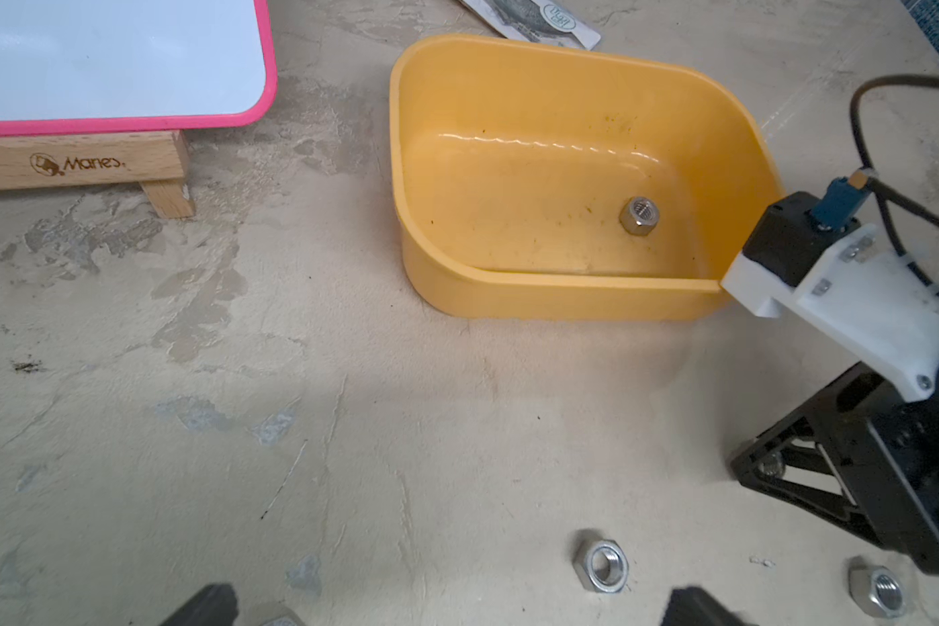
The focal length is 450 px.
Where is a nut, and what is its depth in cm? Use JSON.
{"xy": [878, 594], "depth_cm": 25.8}
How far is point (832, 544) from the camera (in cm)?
27.0
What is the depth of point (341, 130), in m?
0.310
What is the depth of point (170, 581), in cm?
20.0
